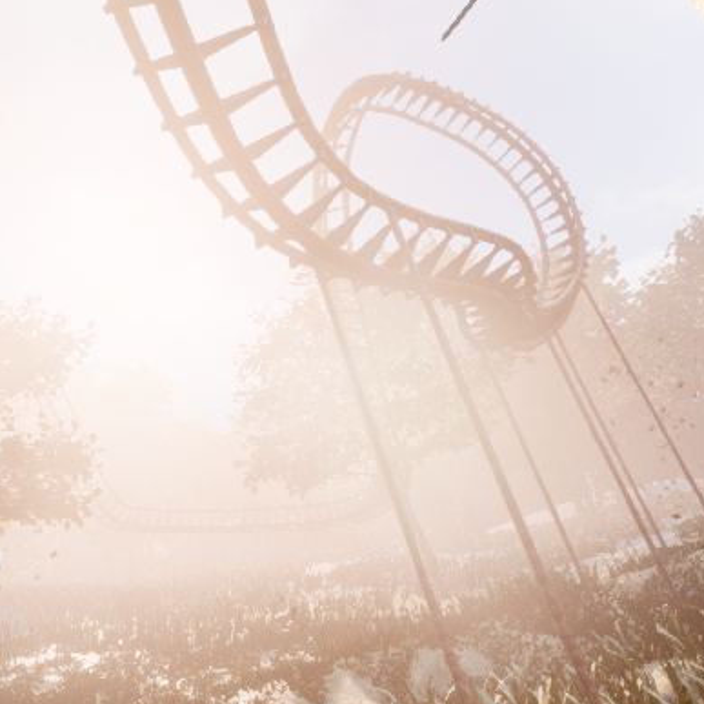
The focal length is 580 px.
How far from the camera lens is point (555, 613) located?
903 cm

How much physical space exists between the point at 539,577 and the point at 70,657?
74.9 ft

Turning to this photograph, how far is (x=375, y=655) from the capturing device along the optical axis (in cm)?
1764

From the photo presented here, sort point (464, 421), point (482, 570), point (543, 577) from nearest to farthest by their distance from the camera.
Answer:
point (543, 577) → point (464, 421) → point (482, 570)

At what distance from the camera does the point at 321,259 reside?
1172 centimetres

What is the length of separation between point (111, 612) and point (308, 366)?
18.8 m

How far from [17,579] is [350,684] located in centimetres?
5565

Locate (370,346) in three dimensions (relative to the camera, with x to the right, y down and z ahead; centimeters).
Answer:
(63, -25, 2667)

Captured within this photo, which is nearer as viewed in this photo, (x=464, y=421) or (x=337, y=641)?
(x=337, y=641)

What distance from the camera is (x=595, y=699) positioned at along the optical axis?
864 cm

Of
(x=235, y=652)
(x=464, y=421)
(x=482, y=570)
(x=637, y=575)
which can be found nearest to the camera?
(x=235, y=652)

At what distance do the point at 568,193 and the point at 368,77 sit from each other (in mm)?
11041

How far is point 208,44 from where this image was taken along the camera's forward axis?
837cm

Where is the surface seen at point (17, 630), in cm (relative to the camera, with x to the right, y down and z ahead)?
(-1718, 1425, 2787)

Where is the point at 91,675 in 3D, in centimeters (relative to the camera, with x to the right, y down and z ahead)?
(-970, 1199, 2057)

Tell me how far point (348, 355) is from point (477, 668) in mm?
10407

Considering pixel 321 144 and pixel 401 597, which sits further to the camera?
pixel 401 597

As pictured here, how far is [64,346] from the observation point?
26.0 m

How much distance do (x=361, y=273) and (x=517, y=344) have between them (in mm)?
9154

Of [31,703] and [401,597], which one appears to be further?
[401,597]

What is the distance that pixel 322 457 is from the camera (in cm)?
3205

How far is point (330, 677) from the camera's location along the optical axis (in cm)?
1697

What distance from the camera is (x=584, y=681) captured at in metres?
8.73
